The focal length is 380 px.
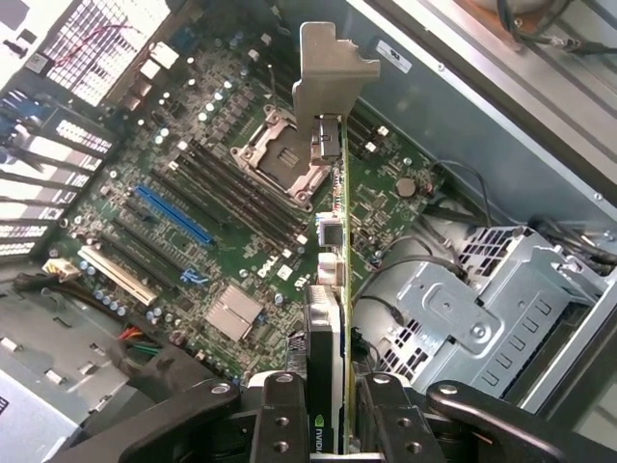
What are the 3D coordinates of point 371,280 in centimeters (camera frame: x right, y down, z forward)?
(6.6, 4.5, 39.0)

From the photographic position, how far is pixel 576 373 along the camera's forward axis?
0.821 feet

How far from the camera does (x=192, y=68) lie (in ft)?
1.255

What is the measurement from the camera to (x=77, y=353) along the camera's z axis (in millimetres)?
302

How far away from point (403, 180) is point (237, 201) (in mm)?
170

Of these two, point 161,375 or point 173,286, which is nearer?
point 161,375

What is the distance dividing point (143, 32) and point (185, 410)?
347 mm

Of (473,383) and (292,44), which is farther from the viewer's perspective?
(292,44)

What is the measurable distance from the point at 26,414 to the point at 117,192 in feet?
0.701

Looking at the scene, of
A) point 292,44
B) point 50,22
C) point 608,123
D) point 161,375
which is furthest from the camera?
point 608,123

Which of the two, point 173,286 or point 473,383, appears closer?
point 473,383

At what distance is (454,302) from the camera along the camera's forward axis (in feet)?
1.035

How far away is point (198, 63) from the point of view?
38.3 centimetres

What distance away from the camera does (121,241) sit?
0.382 metres

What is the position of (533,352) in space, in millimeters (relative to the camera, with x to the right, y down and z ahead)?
(192, 99, 320)

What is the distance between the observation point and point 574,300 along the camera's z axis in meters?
0.317

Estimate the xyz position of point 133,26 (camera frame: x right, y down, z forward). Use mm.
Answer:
(-147, -177, 317)

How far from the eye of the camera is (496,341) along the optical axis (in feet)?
1.043

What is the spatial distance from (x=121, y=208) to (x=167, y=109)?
110 mm

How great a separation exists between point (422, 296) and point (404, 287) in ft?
0.054

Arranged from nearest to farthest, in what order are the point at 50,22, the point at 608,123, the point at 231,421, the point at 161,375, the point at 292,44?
the point at 231,421 → the point at 50,22 → the point at 161,375 → the point at 292,44 → the point at 608,123

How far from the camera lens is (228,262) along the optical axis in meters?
0.387

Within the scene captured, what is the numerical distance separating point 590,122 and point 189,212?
454mm
